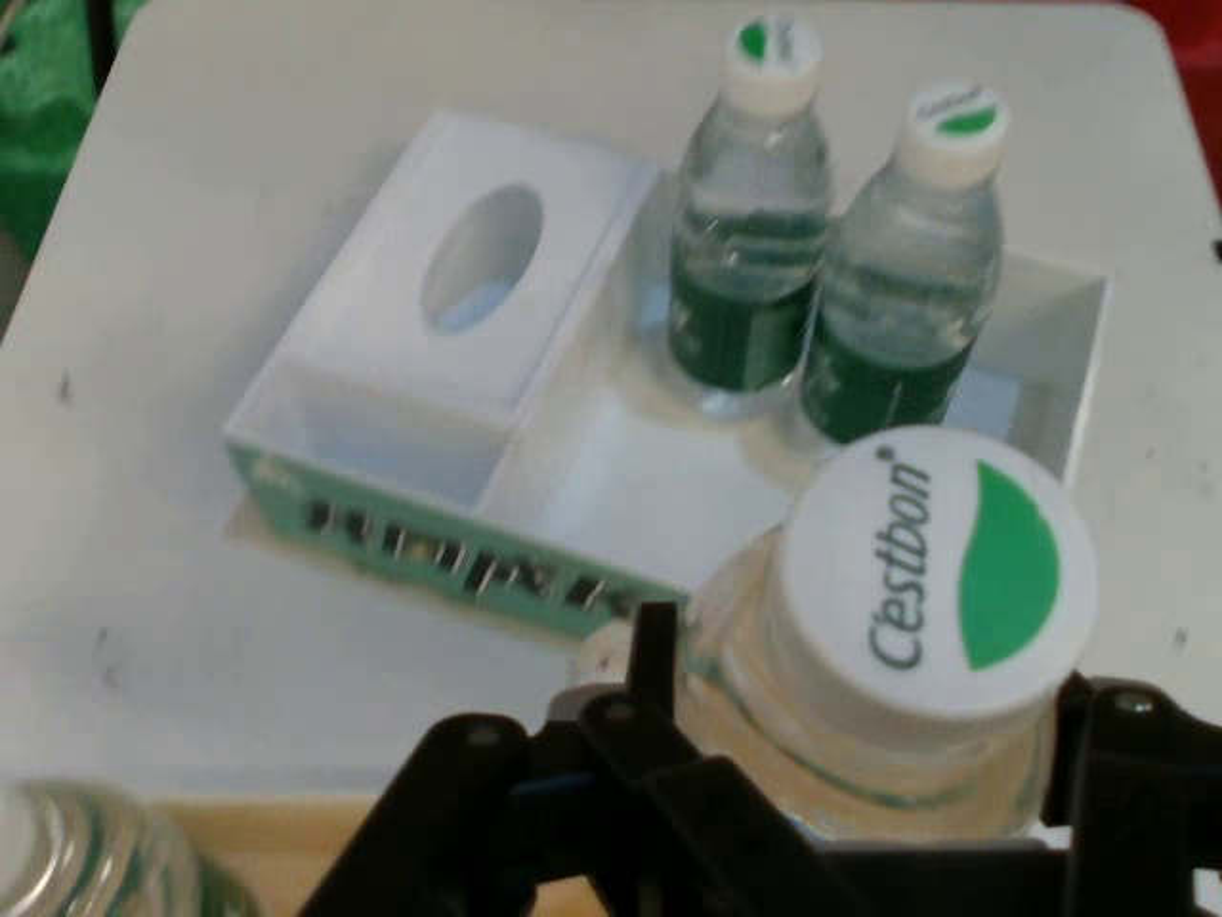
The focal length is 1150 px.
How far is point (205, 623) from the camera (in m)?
0.481
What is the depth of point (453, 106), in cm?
64.8
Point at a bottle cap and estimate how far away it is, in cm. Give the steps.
Pixel: (951, 134)
Edge pixels: (939, 188), (965, 84)
Apparent size = √((965 − 939)² + (188 − 84)²) = 107 px
Real size ≈ 3.3 cm
Depth = focal length × real size / apparent size = 1150 × 3.3 / 107 = 35.5 cm
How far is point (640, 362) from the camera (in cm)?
54.4
